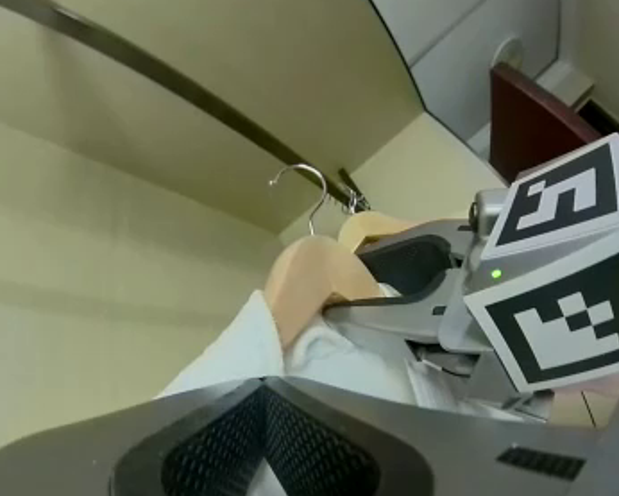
- Now determine: the surface at (186, 20) or the surface at (333, 4), which is farther from the camera?
- The surface at (333, 4).
- Now determine: the surface at (222, 67) or the surface at (172, 237), which is farther from the camera?
- The surface at (172, 237).
- Now determine: the surface at (24, 147) or the surface at (306, 470), which is farther from the camera?
- The surface at (24, 147).
- Find the real distance, not the image one, between the surface at (186, 20) and the surface at (306, 470).
- Approx. 523 mm.
- What's the distance from my viewpoint to the surface at (40, 142)?
- Approx. 322 mm.
- I want to know how far the surface at (24, 147) is from the surface at (222, 67).
- Approx. 381 mm.
